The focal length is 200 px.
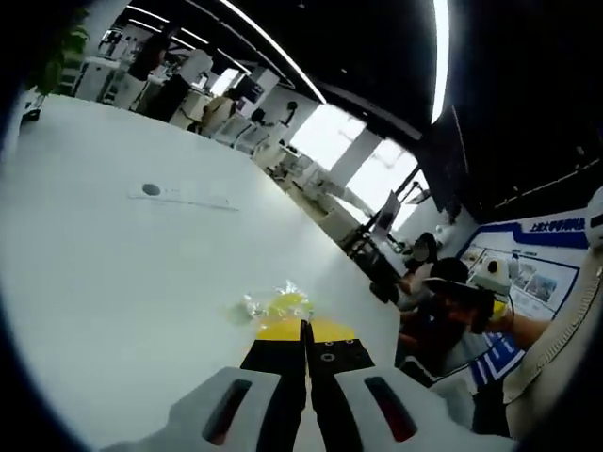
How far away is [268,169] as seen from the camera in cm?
465.6

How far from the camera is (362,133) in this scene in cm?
478.5

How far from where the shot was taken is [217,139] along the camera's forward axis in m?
2.098

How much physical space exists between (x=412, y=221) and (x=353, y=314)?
4.442 m

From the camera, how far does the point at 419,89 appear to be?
2164 mm

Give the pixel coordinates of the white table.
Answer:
(123, 272)

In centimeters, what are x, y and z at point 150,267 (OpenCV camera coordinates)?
(-20.6, 5.5, 20.2)

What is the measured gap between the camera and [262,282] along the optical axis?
0.349 metres

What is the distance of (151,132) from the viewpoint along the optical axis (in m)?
0.484

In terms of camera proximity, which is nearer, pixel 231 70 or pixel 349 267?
pixel 349 267

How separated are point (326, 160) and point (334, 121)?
1271 millimetres

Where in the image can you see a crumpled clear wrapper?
(272, 304)

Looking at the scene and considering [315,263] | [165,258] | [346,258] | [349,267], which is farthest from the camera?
[346,258]

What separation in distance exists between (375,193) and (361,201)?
1.373ft

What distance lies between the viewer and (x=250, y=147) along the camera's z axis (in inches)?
112.52

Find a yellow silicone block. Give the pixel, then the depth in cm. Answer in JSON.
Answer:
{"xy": [326, 330], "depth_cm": 8.5}

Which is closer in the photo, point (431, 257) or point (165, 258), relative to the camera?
point (165, 258)

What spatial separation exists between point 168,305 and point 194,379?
0.313 ft

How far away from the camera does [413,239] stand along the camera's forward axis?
4.160 metres

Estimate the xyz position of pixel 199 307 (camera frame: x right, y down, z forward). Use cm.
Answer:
(-13.9, 10.6, 21.8)
